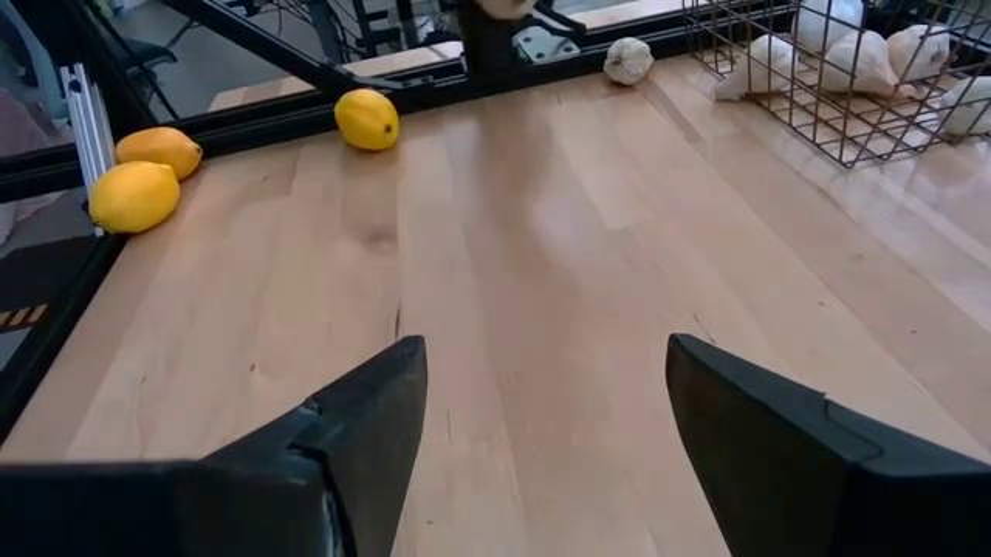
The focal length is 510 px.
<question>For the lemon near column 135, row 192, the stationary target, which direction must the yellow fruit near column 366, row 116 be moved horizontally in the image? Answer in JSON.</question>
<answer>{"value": "left"}</answer>
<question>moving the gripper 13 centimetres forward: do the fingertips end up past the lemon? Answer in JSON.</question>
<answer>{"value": false}</answer>
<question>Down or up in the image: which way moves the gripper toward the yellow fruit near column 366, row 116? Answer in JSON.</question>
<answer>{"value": "up"}</answer>
